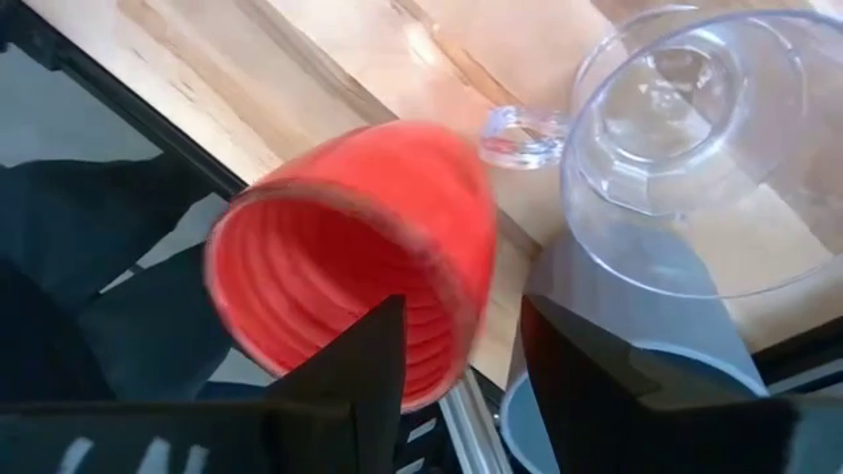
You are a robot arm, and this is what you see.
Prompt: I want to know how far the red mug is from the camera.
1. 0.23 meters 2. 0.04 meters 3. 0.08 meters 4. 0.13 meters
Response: 4. 0.13 meters

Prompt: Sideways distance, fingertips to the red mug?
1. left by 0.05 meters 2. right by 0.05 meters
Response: 1. left by 0.05 meters

